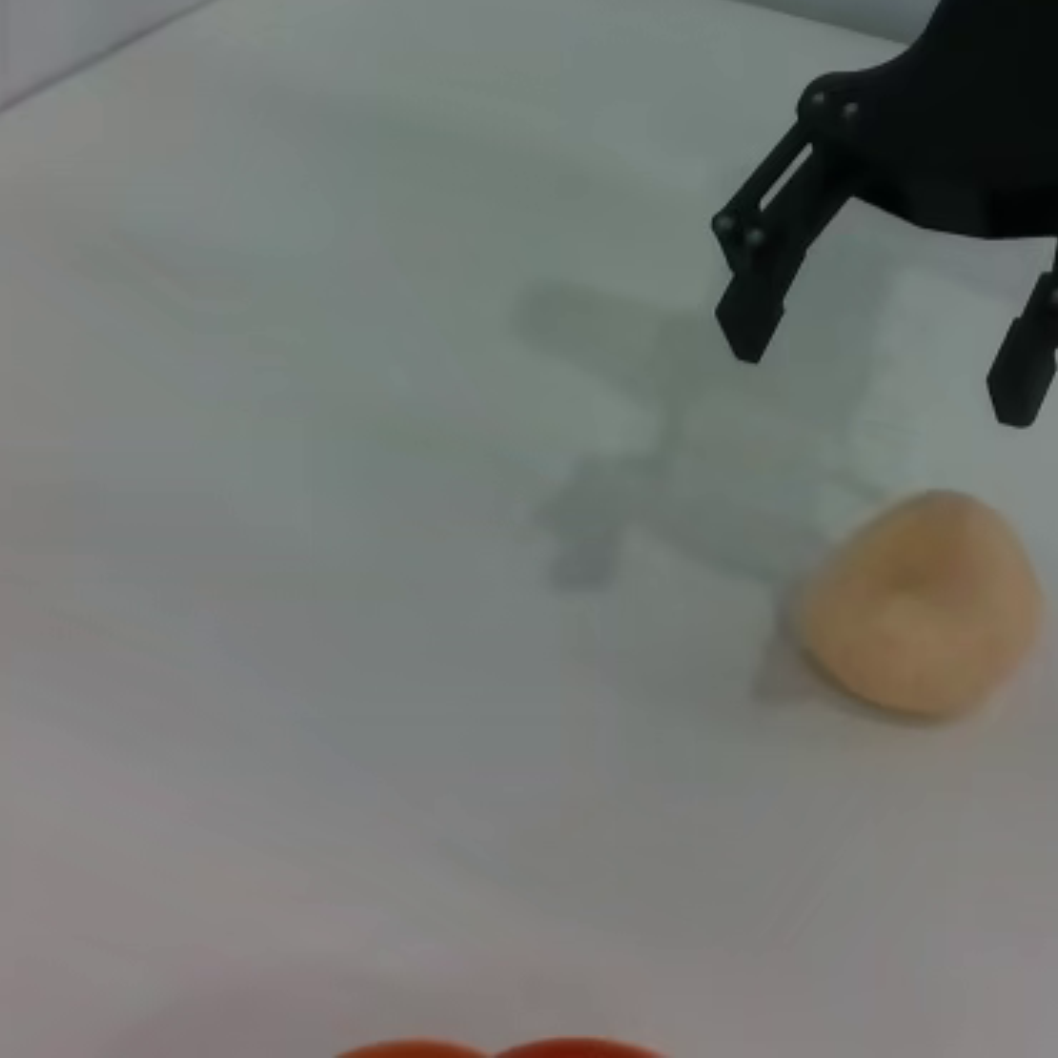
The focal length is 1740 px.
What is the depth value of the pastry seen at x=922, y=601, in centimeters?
47.0 centimeters
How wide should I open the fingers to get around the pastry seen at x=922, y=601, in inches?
2.6 inches
